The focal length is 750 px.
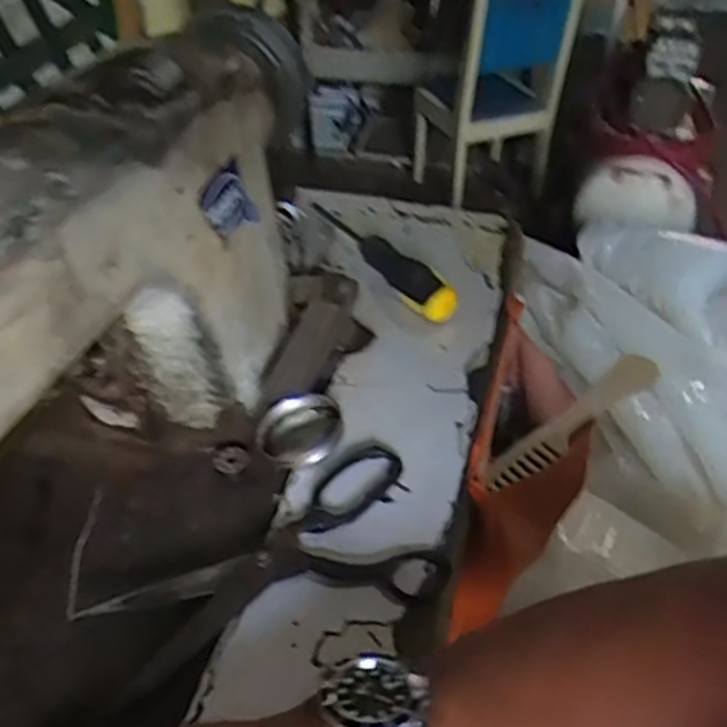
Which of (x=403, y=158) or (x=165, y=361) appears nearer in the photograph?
(x=165, y=361)

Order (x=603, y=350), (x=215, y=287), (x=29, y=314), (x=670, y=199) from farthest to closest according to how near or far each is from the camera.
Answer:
(x=670, y=199), (x=603, y=350), (x=215, y=287), (x=29, y=314)

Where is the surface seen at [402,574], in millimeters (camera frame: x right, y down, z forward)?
(20, 110, 393)

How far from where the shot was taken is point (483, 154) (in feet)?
6.851

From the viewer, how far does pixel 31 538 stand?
423 mm

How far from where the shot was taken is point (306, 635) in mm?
373

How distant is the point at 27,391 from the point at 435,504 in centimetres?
23.9

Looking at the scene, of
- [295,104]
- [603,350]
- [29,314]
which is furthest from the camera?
[295,104]

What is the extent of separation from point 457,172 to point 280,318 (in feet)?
5.637

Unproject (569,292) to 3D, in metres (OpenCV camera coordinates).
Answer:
(0.335, -0.115, 1.227)

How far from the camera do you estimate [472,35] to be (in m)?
1.919

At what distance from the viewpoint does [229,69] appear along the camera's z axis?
40.1 centimetres

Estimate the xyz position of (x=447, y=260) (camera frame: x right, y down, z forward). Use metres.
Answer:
(0.069, -0.084, 0.615)

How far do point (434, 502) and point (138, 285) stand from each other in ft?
0.680

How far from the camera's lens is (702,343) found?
3.564 ft

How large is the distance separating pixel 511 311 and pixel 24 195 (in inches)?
16.07

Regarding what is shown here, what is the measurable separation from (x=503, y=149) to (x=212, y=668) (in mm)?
1973

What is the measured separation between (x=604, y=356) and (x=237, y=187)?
884mm

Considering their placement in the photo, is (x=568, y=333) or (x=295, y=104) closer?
(x=568, y=333)

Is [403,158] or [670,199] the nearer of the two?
[670,199]

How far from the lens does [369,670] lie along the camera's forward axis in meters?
0.296

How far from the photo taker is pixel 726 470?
1.048 m

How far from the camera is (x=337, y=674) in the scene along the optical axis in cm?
29.4
